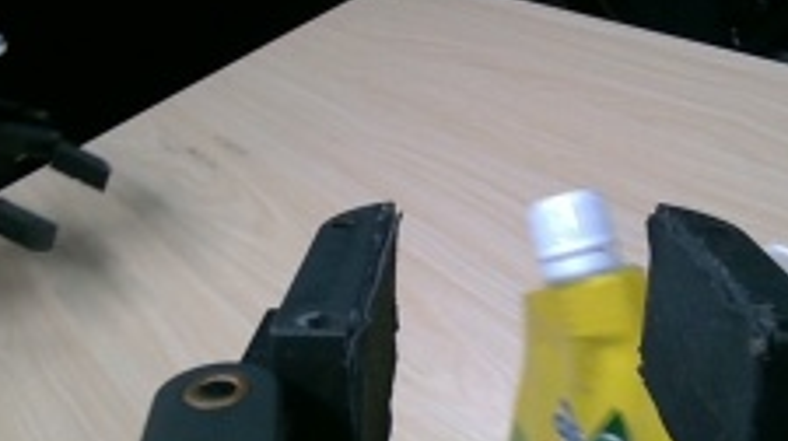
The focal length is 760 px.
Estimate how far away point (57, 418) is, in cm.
44.4
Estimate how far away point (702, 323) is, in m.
0.086
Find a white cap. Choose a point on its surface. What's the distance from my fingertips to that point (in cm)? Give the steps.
Where the fingertips would meet: at (507, 250), depth ≈ 11.2 cm
White cap: at (576, 239), depth ≈ 18.8 cm
Ahead = object depth - fingertip depth = 18.8 - 11.2 = 7.6 cm
Right of the fingertips ≈ 2.3 cm
Down from the fingertips ≈ 0.2 cm
Distance = √(ahead² + right² + down²) = √(7.6² + 2.3² + 0.2²) = 7.9 cm
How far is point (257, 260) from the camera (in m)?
0.519
